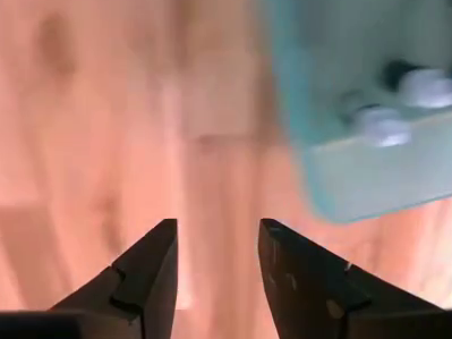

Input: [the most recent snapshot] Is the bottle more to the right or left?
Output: right
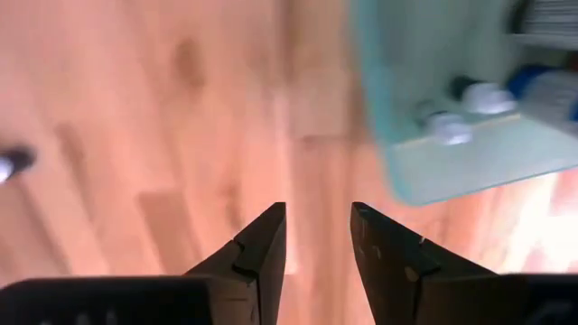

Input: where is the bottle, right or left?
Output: right
